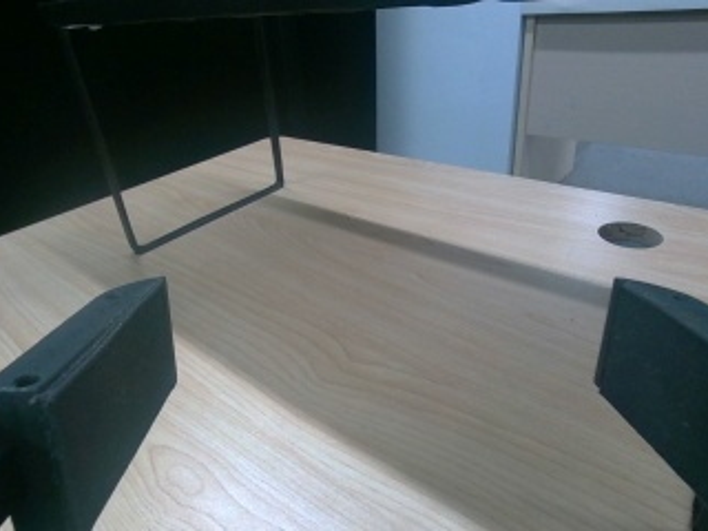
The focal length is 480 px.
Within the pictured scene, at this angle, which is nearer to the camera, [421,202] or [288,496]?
[288,496]

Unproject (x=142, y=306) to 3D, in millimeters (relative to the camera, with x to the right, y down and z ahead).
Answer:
(-36, 7, 80)

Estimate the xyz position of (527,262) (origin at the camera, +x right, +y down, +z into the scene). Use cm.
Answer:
(15.0, -0.3, 41.9)

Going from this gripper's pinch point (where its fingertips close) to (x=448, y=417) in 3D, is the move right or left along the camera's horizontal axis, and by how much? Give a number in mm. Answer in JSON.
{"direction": "right", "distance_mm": 48}

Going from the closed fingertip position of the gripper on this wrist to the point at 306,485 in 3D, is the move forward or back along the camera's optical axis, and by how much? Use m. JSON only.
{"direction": "forward", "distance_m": 0.135}

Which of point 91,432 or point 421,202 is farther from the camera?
point 421,202

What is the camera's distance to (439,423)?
0.274 m

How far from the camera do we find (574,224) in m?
0.483

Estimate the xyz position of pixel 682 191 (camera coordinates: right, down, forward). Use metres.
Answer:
(1.328, -0.299, 1.965)

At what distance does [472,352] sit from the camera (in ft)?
1.062

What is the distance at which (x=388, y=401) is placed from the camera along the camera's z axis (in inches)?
11.44

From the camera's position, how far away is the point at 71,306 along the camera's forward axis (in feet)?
1.349

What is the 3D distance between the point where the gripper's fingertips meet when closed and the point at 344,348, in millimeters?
227

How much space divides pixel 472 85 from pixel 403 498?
1.719 meters

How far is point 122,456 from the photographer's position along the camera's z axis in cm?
7.3

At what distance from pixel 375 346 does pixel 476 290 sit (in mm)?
103

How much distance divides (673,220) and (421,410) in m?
0.360

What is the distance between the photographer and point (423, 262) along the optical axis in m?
0.428

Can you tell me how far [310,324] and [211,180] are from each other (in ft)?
1.282

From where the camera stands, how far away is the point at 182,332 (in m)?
0.366

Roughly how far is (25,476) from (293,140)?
0.804 m

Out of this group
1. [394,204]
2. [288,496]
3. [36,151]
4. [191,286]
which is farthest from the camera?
[36,151]

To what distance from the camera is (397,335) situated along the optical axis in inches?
13.52

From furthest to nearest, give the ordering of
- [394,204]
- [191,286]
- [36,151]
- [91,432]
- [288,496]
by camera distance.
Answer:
[36,151] → [394,204] → [191,286] → [288,496] → [91,432]

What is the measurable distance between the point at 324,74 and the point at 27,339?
1.455 meters

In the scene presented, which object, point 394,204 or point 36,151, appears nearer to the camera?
point 394,204

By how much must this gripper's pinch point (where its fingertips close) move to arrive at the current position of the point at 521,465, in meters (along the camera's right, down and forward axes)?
(0.080, 0.095, 0.136)
